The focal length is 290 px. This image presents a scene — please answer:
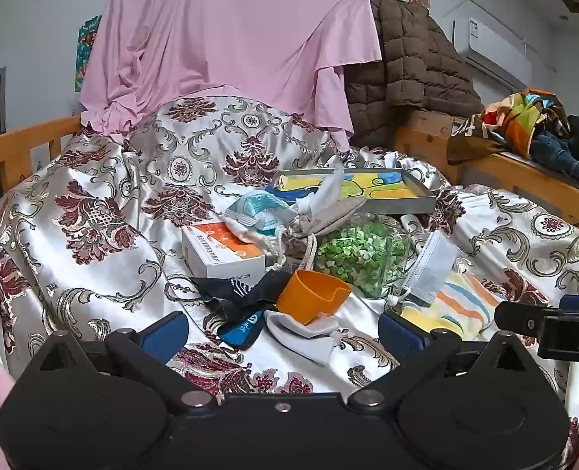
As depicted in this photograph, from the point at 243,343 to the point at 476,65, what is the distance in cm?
206.1

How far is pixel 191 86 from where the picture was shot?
1044 mm

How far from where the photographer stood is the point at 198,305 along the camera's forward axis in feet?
0.937

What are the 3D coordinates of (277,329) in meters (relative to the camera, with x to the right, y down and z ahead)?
(-0.011, 0.087, 0.265)

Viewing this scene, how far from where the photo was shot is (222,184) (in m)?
0.728

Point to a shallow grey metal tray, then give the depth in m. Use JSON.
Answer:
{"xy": [417, 202], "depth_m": 0.543}

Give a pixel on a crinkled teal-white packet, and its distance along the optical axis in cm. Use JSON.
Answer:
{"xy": [260, 207], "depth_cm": 38.9}

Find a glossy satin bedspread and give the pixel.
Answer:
(95, 191)

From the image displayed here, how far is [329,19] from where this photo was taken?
3.183 ft

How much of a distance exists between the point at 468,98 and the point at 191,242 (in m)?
1.091

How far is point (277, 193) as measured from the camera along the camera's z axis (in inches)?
26.39

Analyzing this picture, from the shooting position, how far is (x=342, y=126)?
3.160 ft

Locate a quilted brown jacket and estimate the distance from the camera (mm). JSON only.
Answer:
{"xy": [409, 54], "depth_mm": 781}

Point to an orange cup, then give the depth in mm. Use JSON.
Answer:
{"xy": [311, 295], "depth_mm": 271}

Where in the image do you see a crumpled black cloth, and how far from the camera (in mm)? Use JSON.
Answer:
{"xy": [232, 290], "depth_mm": 295}

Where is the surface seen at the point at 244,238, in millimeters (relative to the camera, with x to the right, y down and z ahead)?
(-56, 4, 368)

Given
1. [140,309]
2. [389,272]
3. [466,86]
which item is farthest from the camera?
[466,86]

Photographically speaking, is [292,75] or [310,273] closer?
[310,273]

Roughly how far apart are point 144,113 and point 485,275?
1.183m

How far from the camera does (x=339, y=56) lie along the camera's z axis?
0.911 metres

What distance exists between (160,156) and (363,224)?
0.531m

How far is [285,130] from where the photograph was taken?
84.1 cm

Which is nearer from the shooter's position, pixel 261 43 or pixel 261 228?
pixel 261 228
